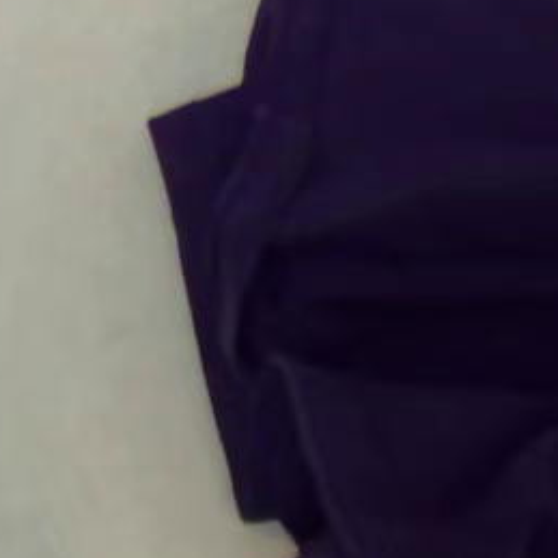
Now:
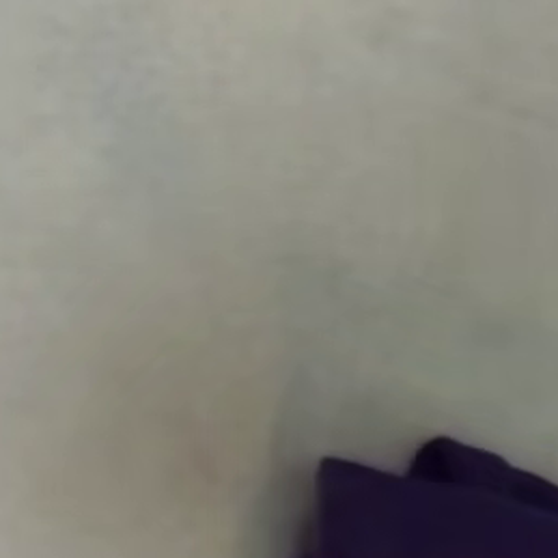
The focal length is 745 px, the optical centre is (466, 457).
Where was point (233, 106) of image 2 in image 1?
out of view
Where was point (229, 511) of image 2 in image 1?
[151, 11]
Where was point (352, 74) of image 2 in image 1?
out of view
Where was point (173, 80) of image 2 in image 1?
out of view
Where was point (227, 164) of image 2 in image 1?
out of view
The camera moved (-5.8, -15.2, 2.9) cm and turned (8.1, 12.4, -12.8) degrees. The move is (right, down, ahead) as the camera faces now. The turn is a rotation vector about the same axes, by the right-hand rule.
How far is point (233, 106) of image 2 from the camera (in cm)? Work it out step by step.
In image 1: out of view, so can't triangulate
Estimated depth ≈ 14.5 cm
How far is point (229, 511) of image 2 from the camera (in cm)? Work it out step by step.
In image 1: (151, 11)
Lens distortion: too large to triangulate
Estimated depth ≈ 15.9 cm
